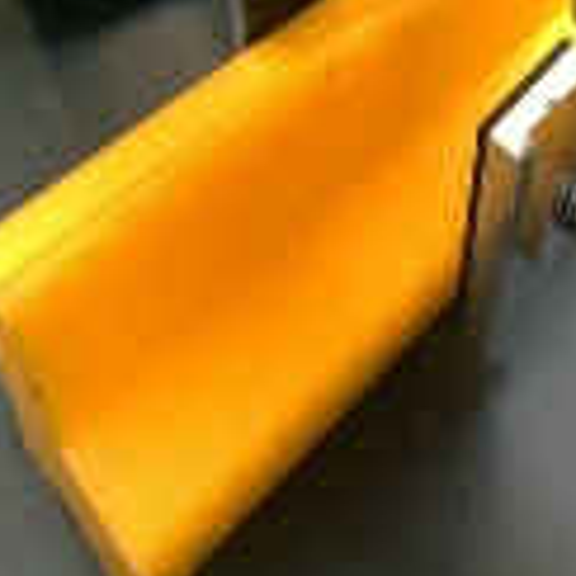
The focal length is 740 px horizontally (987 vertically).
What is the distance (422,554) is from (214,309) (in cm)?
5.3

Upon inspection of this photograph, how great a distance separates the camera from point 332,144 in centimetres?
12.1

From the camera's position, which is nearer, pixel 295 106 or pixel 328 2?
pixel 295 106

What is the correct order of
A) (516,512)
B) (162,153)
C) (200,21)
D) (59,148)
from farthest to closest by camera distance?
(200,21) → (59,148) → (516,512) → (162,153)

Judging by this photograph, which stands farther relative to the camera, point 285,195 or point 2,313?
point 285,195

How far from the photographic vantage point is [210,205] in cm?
10.8

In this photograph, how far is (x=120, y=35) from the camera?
0.20m

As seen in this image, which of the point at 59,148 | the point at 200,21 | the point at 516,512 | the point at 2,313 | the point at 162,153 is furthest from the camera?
the point at 200,21

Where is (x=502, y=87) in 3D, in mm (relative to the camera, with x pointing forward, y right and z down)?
(143, 42, -29)

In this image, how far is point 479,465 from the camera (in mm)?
140

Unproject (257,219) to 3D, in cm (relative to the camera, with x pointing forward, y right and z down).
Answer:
(11.4, -0.4, -0.8)

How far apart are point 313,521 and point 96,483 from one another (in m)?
0.05

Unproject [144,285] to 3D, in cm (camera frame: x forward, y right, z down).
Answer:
(10.4, -2.0, 0.0)

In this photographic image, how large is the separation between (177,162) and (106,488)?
0.115 feet

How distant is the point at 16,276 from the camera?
9.5cm

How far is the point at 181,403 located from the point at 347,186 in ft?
0.13

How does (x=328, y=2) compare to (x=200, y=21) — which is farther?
(x=200, y=21)

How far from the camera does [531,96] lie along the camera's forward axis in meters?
0.10

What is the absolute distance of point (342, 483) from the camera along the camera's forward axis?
0.14 meters

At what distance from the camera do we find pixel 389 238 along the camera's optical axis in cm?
12.0

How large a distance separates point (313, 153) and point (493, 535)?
6.3 centimetres

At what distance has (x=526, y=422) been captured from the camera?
5.68 inches

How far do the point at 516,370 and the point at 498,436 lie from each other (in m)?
0.01
